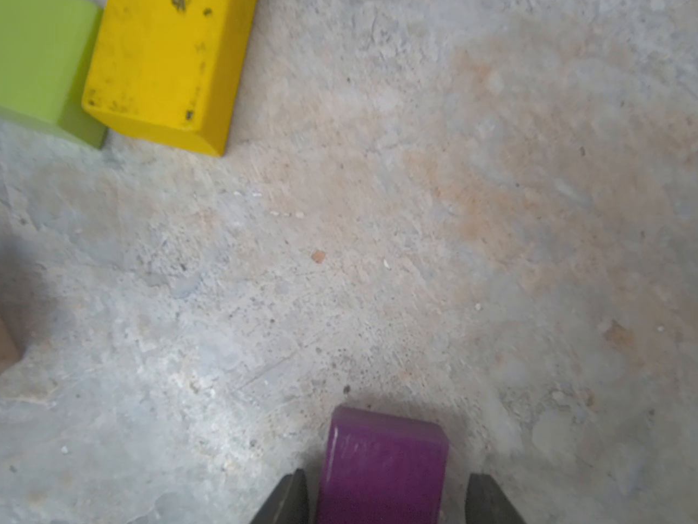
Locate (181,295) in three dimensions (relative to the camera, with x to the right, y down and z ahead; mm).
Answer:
(-45, 9, 106)

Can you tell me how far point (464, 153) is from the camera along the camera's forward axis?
10.4 cm

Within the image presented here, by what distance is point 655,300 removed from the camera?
9.5 centimetres

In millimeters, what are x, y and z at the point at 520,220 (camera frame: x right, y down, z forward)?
(50, -11, 100)

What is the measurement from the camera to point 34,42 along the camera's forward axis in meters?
0.100

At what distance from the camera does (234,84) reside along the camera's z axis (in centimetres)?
10.7

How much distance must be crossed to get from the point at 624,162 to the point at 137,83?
5.17 inches

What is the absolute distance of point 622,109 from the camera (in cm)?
10.1

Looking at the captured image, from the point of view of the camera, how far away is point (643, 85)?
10.1cm

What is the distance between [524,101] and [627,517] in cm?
11.3

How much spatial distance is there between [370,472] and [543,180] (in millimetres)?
86

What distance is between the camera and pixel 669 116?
0.100 meters

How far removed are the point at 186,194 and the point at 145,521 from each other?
0.269ft

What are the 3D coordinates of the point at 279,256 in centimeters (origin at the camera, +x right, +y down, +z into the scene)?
(-1.8, -0.1, 10.5)

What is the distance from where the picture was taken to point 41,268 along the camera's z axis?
0.110m

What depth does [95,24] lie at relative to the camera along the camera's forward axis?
0.329 ft
